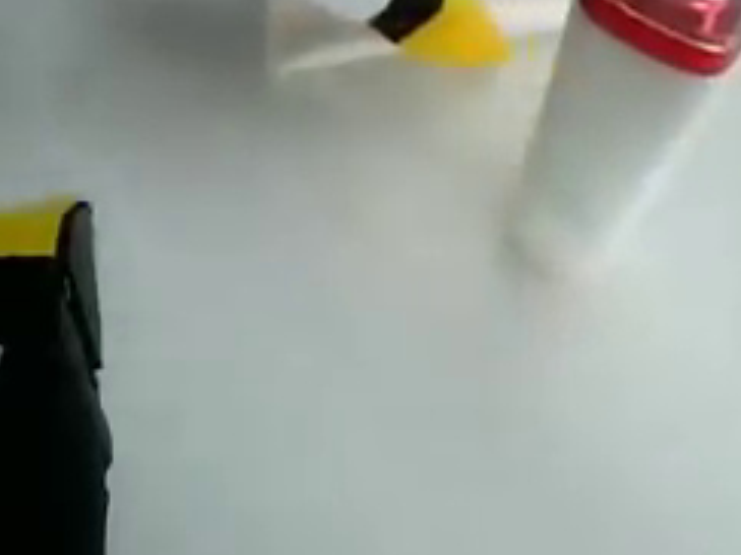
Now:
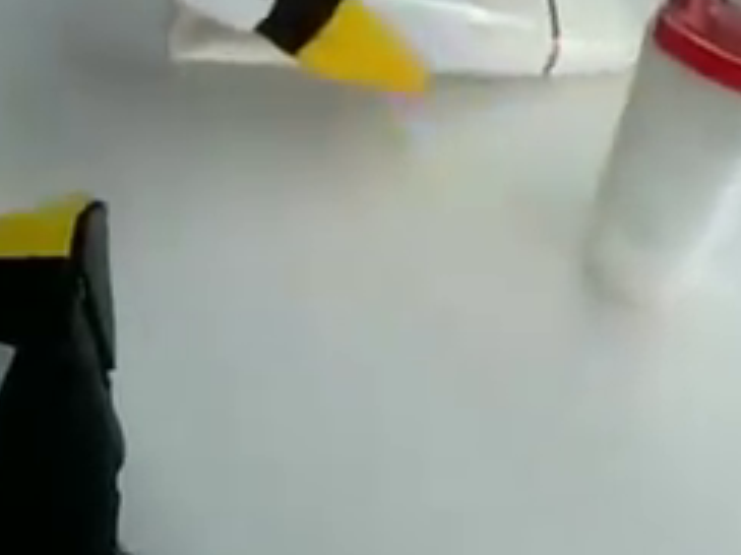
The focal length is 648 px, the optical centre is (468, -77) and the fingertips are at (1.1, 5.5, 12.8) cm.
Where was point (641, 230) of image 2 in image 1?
[566, 202]
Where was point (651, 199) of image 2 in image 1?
[576, 171]
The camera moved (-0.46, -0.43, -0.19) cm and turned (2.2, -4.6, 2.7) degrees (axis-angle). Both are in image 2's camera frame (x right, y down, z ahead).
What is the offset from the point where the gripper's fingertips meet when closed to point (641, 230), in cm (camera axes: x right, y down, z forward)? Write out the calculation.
Same point in image 1: (566, 202)
Lens distortion: too large to triangulate
Depth by eye ≈ 16.6 cm
Right of the camera ≈ 5.0 cm
Down from the camera ≈ 8.8 cm
Offset = (right, down, depth) − fingertips = (5.0, 8.8, 16.6) − (1.1, 5.5, 12.8) = (3.9, 3.3, 3.8) cm
Between the fingers? no
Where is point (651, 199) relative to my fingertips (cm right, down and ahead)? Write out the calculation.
Same point in image 1: (576, 171)
Lens distortion: too large to triangulate
Depth by eye ≈ 15.6 cm
Right of the camera ≈ 4.8 cm
Down from the camera ≈ 7.3 cm
Offset = (right, down, depth) − fingertips = (4.8, 7.3, 15.6) − (1.1, 5.5, 12.8) = (3.7, 1.8, 2.8) cm
Between the fingers? no
